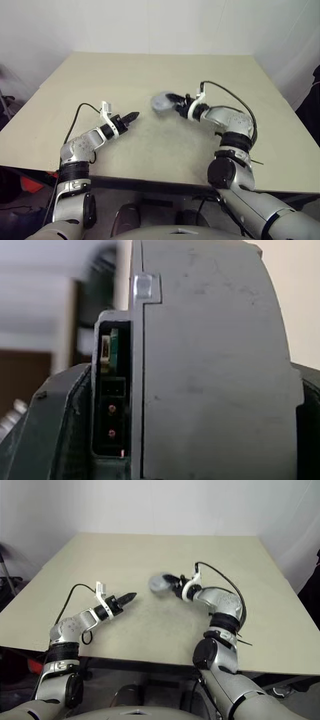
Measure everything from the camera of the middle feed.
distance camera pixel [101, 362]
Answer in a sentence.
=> Pixel [101, 362] sits about 8.6 centimetres away.
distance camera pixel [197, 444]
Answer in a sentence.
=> Pixel [197, 444] sits about 7.2 centimetres away.
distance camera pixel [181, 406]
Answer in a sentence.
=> Pixel [181, 406] sits about 7.3 centimetres away.
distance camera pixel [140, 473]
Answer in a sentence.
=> Pixel [140, 473] sits about 7.1 centimetres away.
